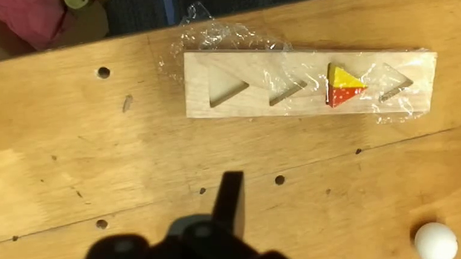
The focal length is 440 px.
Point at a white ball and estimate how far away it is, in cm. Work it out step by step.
Pixel: (436, 243)
Edge pixels: (418, 252), (454, 234)
Apparent size = √((454 − 418)² + (252 − 234)²) = 40 px
True size ≈ 3.8 cm
Depth = focal length × true size ÷ apparent size = 440 × 3.8 ÷ 40 = 41.8 cm
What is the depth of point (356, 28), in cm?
38.0
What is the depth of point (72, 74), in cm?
34.6
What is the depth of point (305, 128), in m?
0.396
